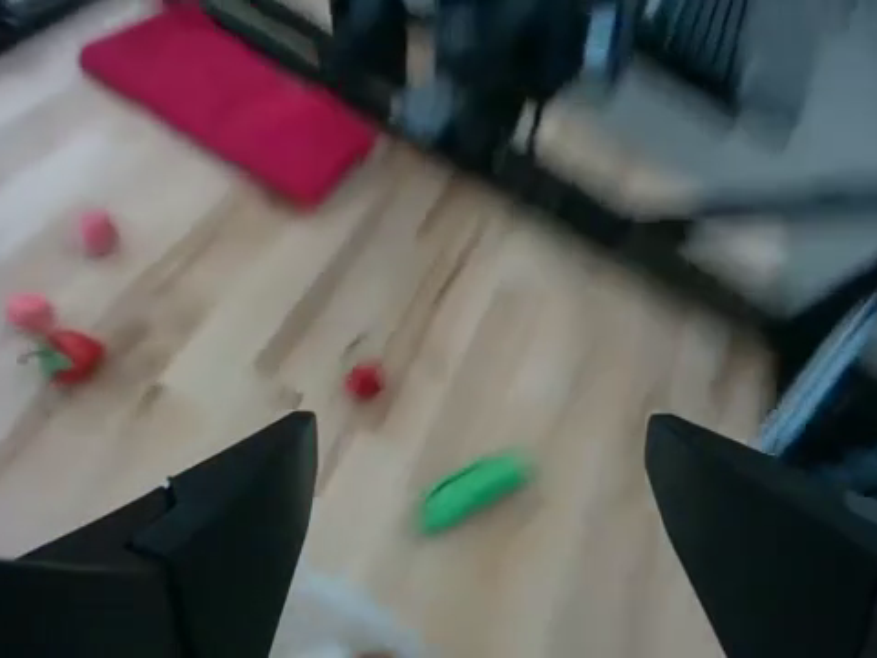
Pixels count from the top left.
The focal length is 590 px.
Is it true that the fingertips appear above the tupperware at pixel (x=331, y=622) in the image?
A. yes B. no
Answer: A
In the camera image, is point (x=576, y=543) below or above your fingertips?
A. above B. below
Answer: B
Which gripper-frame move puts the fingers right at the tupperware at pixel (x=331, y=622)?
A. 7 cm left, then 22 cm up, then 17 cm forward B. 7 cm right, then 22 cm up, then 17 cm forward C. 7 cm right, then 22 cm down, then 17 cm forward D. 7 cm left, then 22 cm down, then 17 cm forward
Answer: D
